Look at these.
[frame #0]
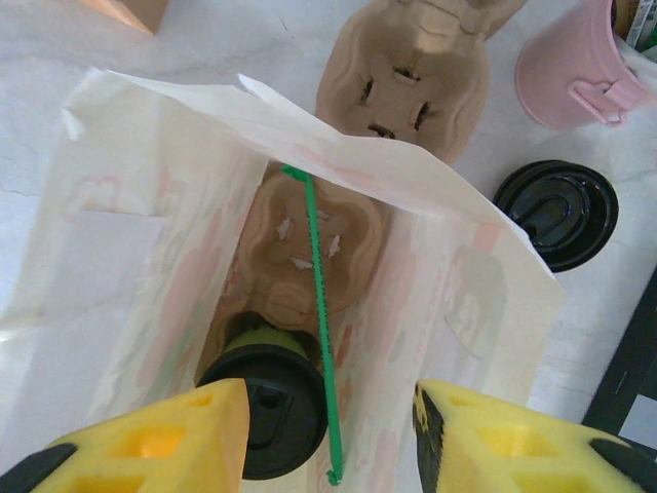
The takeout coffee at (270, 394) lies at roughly 245 mm from the camera.
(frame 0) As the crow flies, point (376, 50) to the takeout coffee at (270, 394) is 246 mm.
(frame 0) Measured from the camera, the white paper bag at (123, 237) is 126 mm away.
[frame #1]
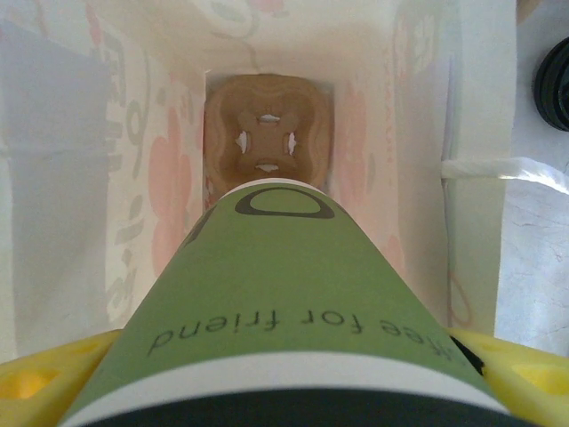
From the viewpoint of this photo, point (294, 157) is 337 mm away.
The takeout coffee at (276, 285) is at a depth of 74 mm.
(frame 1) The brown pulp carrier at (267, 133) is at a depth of 339 mm.
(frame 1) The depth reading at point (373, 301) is 73 mm.
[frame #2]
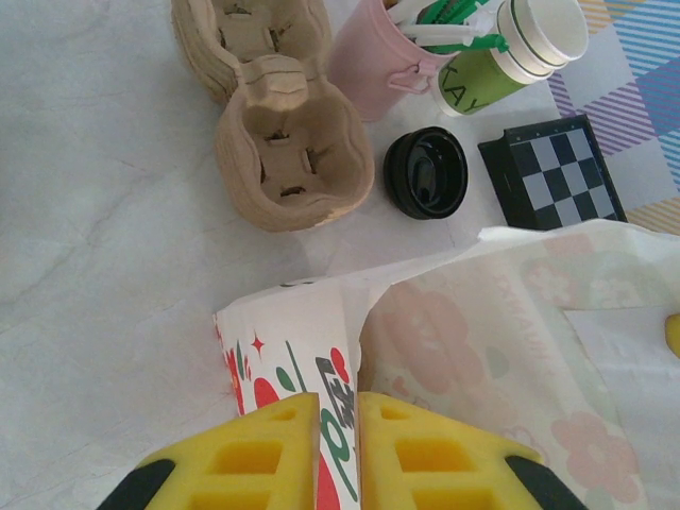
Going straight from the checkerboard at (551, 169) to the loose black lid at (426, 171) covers 190 mm.
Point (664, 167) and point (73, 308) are 729 mm apart.
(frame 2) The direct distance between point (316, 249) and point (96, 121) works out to 203 mm.
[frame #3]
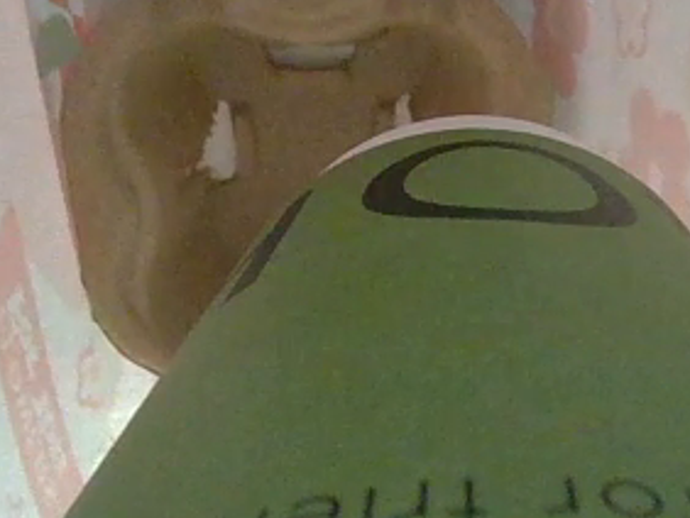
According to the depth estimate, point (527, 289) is 79 mm from the camera.
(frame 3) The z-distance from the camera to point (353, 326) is 77 mm.
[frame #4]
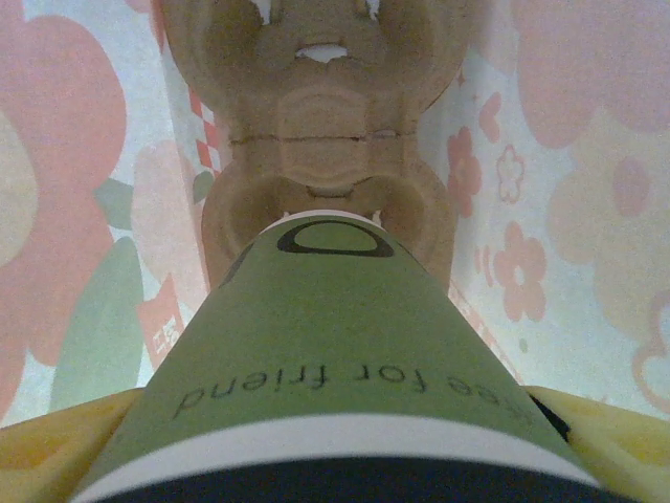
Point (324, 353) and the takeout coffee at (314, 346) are 2 mm apart.
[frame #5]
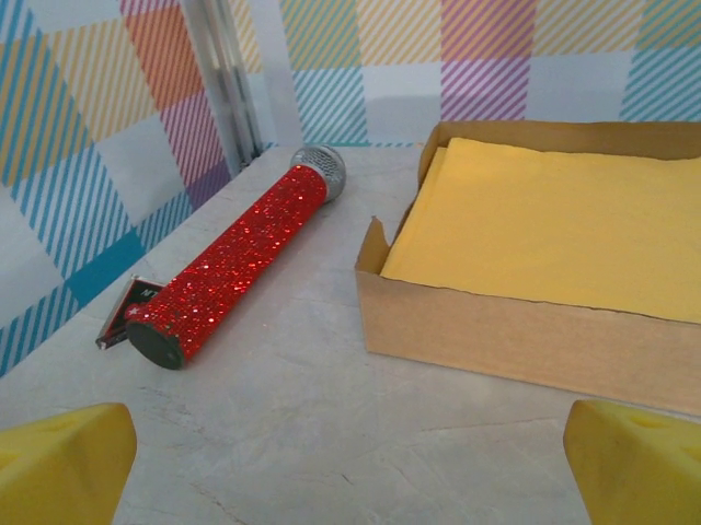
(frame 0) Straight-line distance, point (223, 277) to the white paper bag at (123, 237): 184 mm.
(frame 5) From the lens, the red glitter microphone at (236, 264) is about 272 mm away.
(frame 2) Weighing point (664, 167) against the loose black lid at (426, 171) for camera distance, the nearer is the loose black lid at (426, 171).
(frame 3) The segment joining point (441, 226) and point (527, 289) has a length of 14 mm.
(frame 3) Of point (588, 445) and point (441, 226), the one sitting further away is point (441, 226).
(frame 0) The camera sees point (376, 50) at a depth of 289 mm.
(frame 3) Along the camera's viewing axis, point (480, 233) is 88 mm out.
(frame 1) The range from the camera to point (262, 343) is 59 mm.
